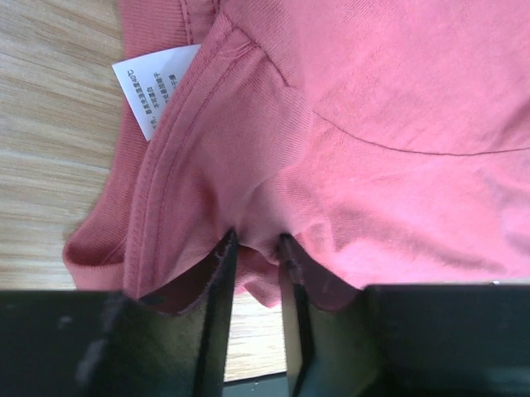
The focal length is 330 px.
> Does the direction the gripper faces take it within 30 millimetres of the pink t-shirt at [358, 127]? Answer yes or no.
no
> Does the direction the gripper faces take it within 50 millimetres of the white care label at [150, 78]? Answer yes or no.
no
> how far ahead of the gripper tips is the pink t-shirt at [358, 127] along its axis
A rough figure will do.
34 millimetres
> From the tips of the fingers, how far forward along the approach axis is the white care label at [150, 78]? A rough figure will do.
13 millimetres
